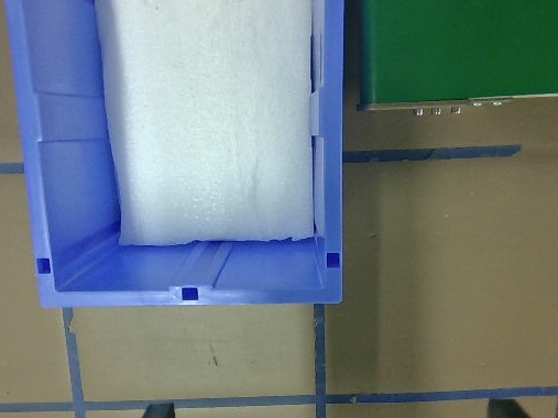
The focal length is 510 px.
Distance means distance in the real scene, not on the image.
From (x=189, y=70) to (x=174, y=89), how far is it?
0.064 ft

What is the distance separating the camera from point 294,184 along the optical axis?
43.2 centimetres

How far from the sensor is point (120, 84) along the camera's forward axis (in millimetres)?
420

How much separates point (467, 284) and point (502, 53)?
21.5cm

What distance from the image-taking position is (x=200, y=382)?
1.644ft

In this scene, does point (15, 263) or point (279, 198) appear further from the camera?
point (15, 263)

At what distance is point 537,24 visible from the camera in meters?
0.370

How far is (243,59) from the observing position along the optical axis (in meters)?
0.416

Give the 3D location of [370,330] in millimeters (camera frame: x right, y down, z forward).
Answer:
(89, 118, 489)

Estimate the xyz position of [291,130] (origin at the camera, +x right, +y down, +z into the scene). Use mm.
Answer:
(10, -65, 425)

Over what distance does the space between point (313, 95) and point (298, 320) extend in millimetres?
215

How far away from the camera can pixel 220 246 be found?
0.434 meters

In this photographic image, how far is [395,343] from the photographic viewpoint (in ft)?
1.613

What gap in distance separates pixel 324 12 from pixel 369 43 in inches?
3.00

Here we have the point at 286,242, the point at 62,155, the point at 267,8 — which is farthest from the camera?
the point at 286,242

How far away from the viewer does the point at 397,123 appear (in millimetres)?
456

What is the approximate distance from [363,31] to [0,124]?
325 millimetres

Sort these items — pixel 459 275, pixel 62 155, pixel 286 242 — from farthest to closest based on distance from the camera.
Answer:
pixel 459 275 → pixel 286 242 → pixel 62 155

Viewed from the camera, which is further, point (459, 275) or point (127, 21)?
point (459, 275)

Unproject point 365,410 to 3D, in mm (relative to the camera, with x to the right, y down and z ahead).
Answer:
(87, 203, 504)

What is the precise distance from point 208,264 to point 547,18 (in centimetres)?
30.8

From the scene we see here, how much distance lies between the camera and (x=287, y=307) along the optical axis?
1.597 feet
